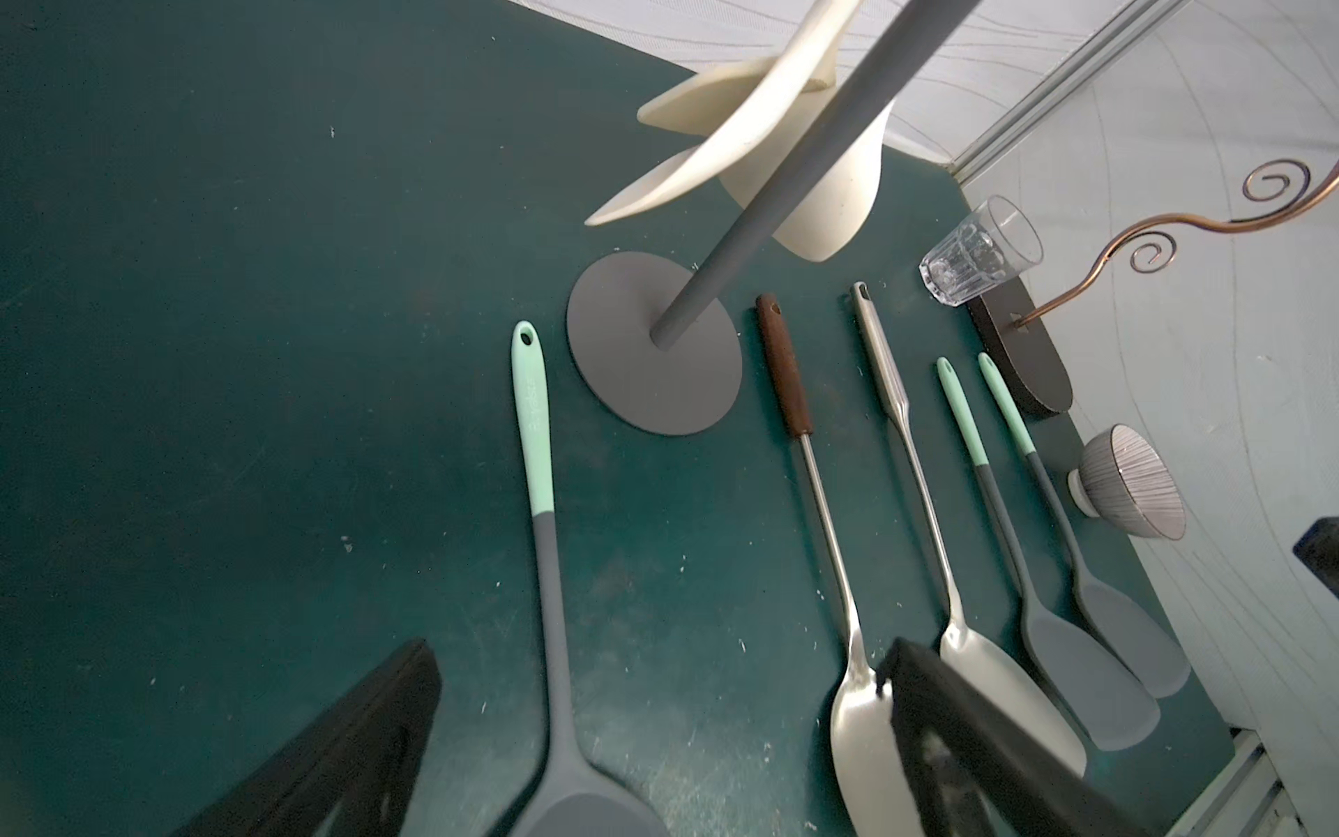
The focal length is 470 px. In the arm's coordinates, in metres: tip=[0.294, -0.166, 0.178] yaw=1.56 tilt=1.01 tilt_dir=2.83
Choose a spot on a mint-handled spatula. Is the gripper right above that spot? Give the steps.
Mint-handled spatula: at (579, 803)
Going straight down, the gripper lands at: (516, 664)
Gap right in the picture: about 0.036 m
Gap up in the picture: about -0.054 m
Picture right, in the arm's axes = (cos(yaw), sin(yaw)) = (cos(1.56), sin(1.56)) = (0.011, 1.000)
Picture up, in the arm's axes = (-sin(yaw), cos(yaw)) = (-1.000, 0.011)
Move = gap right * picture right + gap up * picture up = 0.036 * (0.011, 1.000) + (-0.054) * (-1.000, 0.011) = (0.054, 0.035) m
Goal = tip + move = (0.294, -0.166) + (0.054, 0.035) = (0.348, -0.131) m
Length of the move = sqrt(0.054^2 + 0.035^2) = 0.064 m
Lined up (within 0.02 m)? 0.064 >= 0.02, so no
